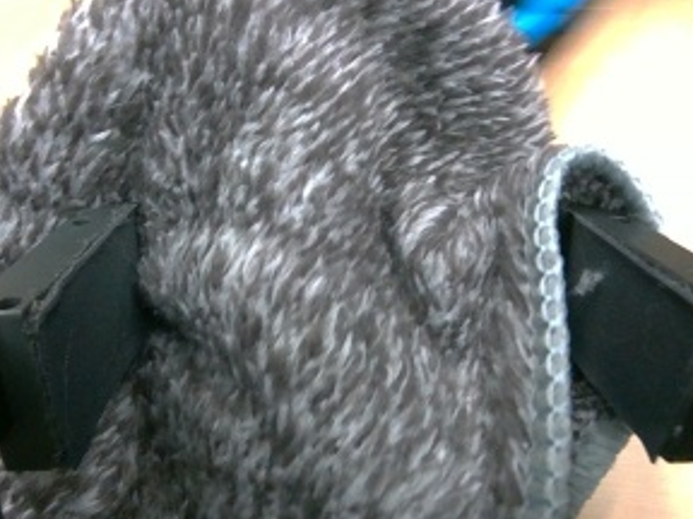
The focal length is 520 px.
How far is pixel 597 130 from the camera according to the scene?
0.138m

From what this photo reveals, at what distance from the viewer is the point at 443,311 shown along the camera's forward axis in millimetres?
95

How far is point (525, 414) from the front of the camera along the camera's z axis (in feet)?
0.277

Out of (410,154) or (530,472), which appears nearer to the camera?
(530,472)

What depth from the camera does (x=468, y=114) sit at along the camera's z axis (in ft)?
0.341

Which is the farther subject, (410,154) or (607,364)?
(410,154)

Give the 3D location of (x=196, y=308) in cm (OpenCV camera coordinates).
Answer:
(-2.6, 0.8, 8.8)

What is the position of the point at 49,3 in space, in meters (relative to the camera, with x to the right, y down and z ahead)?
(-0.089, -0.077, 0.149)

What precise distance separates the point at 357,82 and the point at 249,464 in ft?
0.235

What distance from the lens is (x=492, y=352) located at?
91 mm

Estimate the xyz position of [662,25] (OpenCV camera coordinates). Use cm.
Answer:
(9.2, -6.8, 15.5)

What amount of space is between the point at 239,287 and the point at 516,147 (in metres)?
0.060

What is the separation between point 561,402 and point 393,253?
0.038 m

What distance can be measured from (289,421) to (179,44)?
2.72 inches

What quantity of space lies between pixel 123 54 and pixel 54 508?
0.077 m

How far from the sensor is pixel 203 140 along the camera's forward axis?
94 millimetres

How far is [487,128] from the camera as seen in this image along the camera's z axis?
0.104m

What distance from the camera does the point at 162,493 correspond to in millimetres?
87

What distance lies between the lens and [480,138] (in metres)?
0.104
